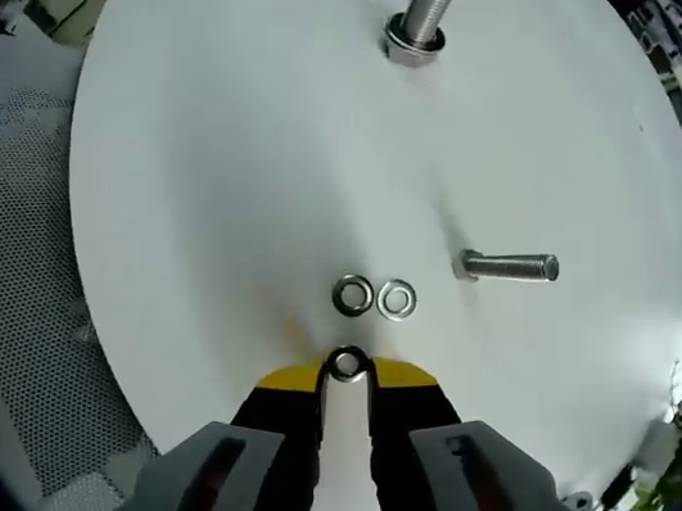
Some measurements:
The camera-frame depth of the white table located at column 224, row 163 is 11.8 centimetres.
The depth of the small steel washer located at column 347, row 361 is 12.1 centimetres.
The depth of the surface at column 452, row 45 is 12.8 centimetres.
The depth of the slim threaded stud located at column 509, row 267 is 8.7 centimetres.
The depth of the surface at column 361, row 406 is 12.3 centimetres.
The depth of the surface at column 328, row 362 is 12.1 centimetres.
